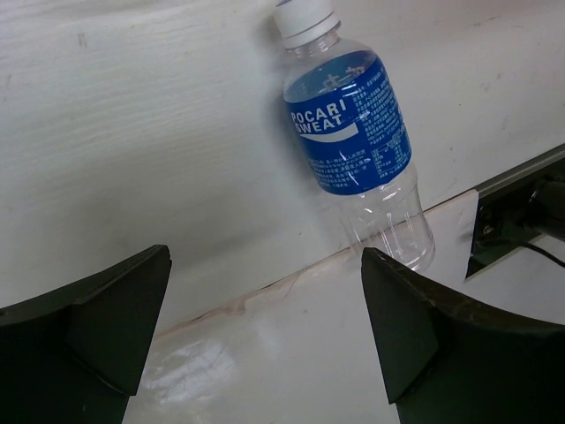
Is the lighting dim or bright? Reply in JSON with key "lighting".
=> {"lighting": "dim"}
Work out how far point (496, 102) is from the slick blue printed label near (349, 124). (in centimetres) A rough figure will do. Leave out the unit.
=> 21
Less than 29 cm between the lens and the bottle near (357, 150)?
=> yes
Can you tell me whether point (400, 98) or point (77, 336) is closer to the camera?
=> point (77, 336)
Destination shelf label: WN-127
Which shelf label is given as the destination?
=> WN-127
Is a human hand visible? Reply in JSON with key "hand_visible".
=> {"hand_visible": "no"}
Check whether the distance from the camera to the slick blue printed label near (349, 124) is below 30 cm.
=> yes
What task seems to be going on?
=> Reaching to pick up a bottle
